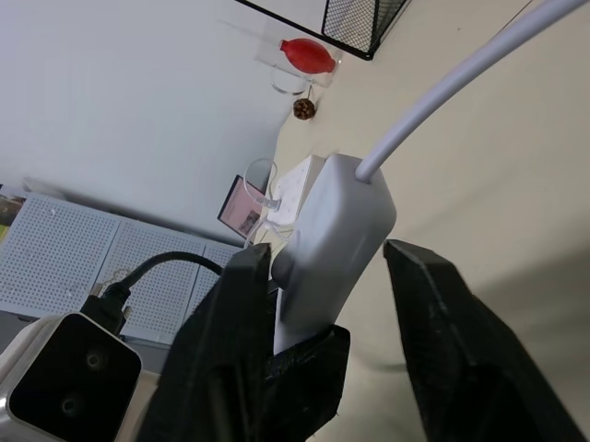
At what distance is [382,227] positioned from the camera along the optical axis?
7.7 cm

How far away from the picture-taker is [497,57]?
0.066m

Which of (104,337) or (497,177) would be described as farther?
(497,177)

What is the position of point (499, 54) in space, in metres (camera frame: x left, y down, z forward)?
(-0.038, -0.031, 0.066)

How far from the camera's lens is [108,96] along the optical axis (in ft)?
2.860

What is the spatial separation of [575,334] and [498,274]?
0.134 feet

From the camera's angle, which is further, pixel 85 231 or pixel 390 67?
pixel 85 231

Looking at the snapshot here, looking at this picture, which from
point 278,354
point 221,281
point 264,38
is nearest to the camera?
point 221,281

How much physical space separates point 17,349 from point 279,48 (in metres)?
0.530

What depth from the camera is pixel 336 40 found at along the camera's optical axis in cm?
42.6

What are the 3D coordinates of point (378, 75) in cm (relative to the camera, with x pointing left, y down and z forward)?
(-9.5, -15.9, 39.3)

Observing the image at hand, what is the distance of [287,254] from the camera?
0.094 m

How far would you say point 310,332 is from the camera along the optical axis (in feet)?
0.315

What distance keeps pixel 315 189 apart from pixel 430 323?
40 millimetres

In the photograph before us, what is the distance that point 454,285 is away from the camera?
0.238ft

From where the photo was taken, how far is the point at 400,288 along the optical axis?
9.3cm

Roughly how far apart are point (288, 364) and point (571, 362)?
103 millimetres

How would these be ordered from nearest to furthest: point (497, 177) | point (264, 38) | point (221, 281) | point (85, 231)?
1. point (221, 281)
2. point (497, 177)
3. point (264, 38)
4. point (85, 231)

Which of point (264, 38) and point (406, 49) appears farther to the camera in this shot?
point (264, 38)

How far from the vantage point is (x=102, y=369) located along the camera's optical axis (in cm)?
13.6

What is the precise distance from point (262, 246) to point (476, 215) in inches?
5.44

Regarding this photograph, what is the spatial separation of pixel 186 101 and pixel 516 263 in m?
0.832

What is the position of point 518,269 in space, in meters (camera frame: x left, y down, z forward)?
(-0.097, 0.021, 0.154)
